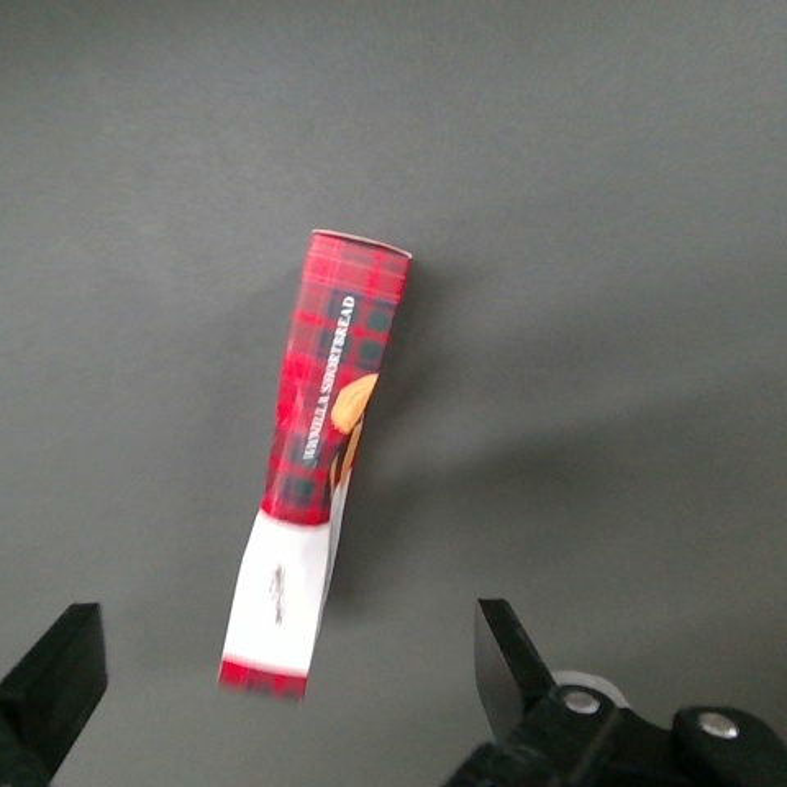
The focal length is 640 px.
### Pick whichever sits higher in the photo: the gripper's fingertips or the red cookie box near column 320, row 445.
the red cookie box near column 320, row 445

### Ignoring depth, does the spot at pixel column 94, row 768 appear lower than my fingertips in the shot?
yes

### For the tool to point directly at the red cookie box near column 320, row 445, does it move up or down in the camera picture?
up

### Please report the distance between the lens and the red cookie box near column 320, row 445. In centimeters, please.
25.9 cm

